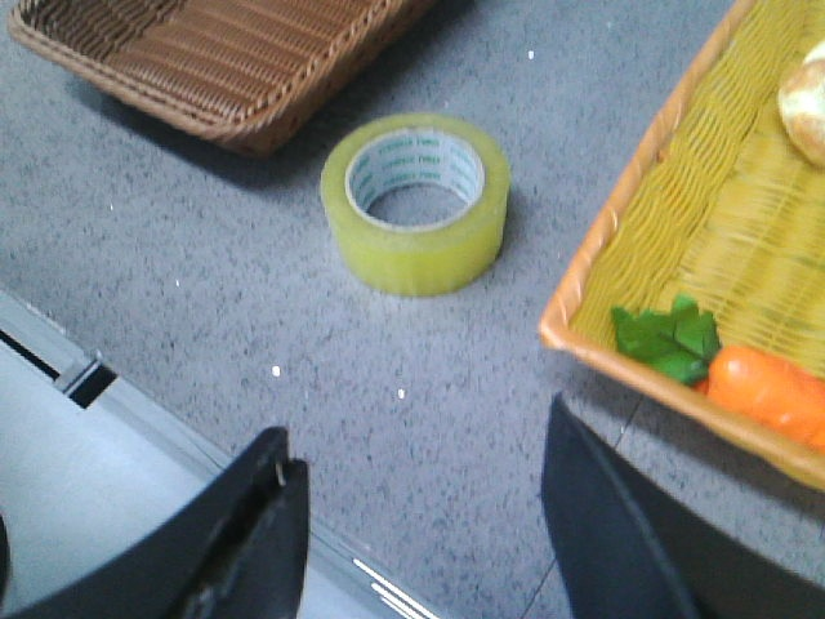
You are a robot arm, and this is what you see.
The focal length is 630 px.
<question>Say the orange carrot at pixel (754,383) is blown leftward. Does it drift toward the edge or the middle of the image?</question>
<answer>The middle.</answer>
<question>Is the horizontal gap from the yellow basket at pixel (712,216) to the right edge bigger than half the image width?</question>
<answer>No.</answer>
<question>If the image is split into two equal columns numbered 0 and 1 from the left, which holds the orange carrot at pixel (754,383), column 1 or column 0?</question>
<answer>Column 1.</answer>
